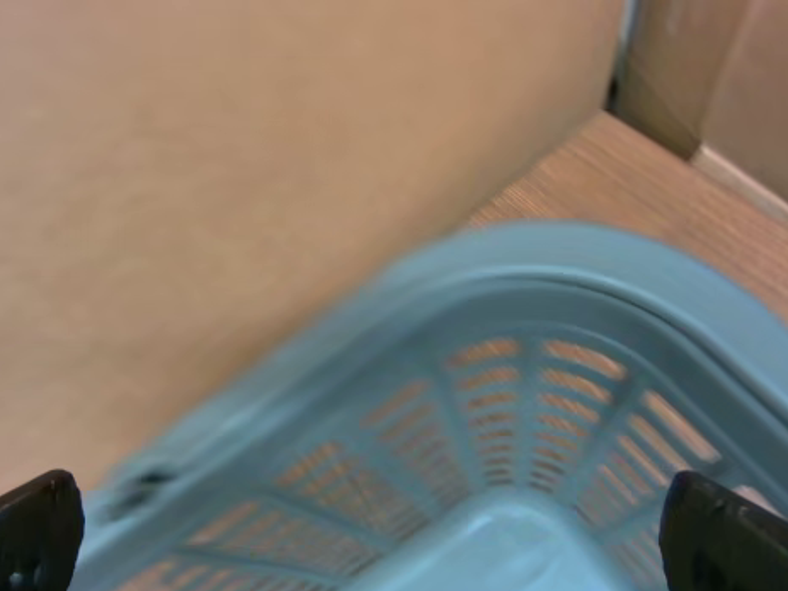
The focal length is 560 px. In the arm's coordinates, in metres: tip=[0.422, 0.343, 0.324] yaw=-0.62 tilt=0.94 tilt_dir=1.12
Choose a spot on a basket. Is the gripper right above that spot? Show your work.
Basket: pixel (421, 510)
Going straight down, the gripper lands at: (458, 565)
Gap right in the image ≈ -0.017 m
Gap up in the image ≈ 0.029 m
Image right, in the arm's axes = (cos(yaw), sin(yaw)) = (cos(-0.62), sin(-0.62)) = (0.814, -0.581)
Image up, in the arm's axes = (-sin(yaw), cos(yaw)) = (0.581, 0.814)
Move = gap right · image right + gap up · image up = -0.017 · (0.814, -0.581) + 0.029 · (0.581, 0.814) = (0.003, 0.033) m
Goal = tip + move = (0.422, 0.343) + (0.003, 0.033) = (0.425, 0.376) m
Length of the move = √(0.003² + 0.033²) = 0.033 m
Lined up (within 0.02 m)? 0.033 ≥ 0.02, so no
